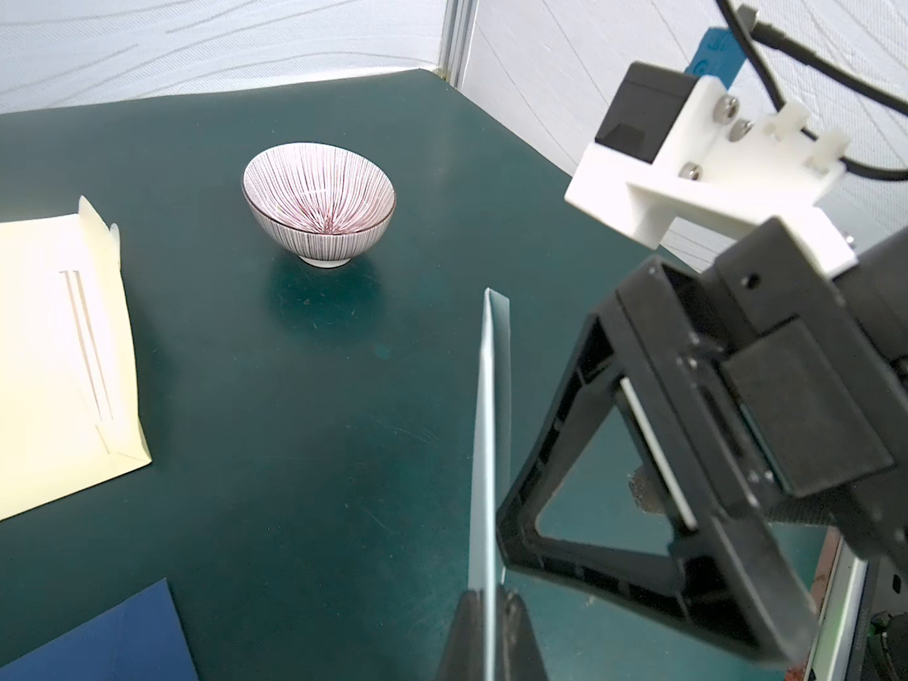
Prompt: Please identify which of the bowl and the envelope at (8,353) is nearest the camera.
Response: The envelope.

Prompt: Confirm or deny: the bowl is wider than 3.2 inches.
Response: Yes.

